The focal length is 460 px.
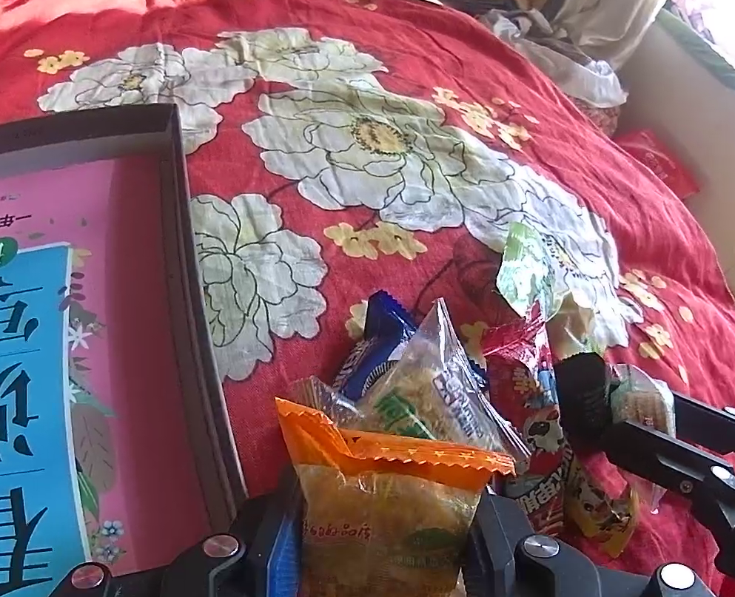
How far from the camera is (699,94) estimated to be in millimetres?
1170

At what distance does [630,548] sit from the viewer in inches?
6.53

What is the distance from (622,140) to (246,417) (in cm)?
161.1

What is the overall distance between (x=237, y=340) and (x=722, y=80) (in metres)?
1.73

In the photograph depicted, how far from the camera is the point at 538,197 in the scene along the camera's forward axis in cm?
28.9

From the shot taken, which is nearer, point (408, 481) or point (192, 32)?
point (408, 481)

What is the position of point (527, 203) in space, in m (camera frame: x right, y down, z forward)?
(0.103, -0.063, 0.281)

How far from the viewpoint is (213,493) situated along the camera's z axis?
141mm

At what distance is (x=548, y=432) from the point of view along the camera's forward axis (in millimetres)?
159

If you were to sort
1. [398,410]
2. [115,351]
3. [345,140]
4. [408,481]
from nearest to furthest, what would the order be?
1. [408,481]
2. [398,410]
3. [115,351]
4. [345,140]

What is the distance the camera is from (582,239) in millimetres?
286

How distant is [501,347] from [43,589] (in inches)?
7.38

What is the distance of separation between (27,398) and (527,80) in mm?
564

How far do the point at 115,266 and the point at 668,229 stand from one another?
408 mm

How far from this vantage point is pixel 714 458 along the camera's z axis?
12.1 cm

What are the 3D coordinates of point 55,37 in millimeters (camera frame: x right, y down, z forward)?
(-279, -242, 288)

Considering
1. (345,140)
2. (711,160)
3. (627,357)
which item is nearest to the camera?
(627,357)

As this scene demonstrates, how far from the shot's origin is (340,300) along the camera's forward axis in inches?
8.06

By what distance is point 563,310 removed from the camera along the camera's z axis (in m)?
0.21

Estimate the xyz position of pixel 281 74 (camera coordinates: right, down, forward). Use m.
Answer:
(-0.067, -0.174, 0.320)

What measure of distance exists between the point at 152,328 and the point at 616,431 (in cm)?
18.7

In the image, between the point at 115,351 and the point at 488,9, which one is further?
the point at 488,9

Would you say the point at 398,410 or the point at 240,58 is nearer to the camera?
the point at 398,410
